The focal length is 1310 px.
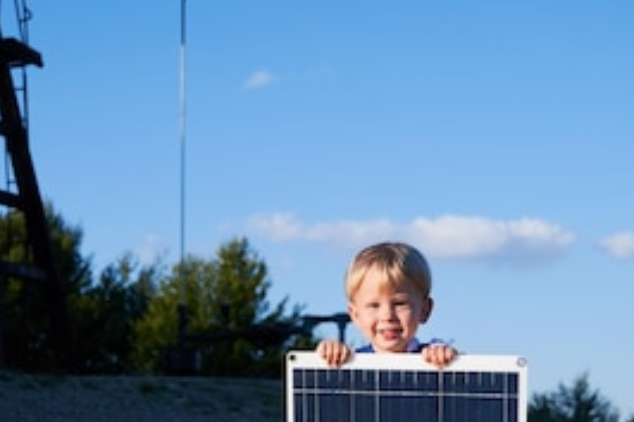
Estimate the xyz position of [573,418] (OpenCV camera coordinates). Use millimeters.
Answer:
(2757, 2233, 14115)

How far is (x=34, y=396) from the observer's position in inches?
431

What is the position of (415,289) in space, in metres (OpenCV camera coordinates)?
(0.33, 0.26, 4.33)

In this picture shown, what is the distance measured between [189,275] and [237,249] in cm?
103

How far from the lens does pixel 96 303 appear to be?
22.6 m

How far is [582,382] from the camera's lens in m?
14.8

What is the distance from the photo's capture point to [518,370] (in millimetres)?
3971

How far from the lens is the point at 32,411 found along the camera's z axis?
10333 millimetres

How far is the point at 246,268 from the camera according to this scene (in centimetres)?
2389

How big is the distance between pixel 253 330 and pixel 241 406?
2.43 meters

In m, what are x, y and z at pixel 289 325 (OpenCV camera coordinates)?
(-0.32, 1.34, 15.32)

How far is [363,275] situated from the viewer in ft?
14.2

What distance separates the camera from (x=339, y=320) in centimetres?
1315

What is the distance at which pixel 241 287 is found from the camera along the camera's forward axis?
23.5 meters

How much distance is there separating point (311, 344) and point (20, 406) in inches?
373
